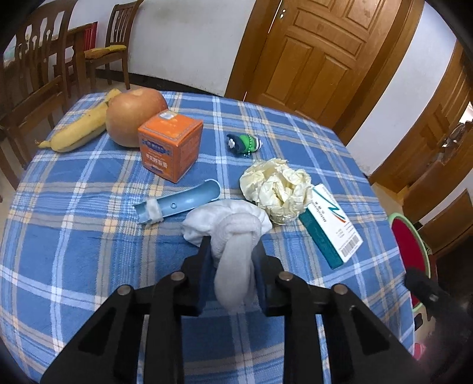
For the small green toy, the width is 1.1in.
Of the two, the white knotted cloth wad and the apple, the one nearest the camera is the white knotted cloth wad.
Out of the blue plaid tablecloth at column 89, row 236 and the small green toy, the one further from the camera is the small green toy.
The segment joining the apple at column 133, row 112 and the white knotted cloth wad at column 228, row 219 has a length of 5.2in.
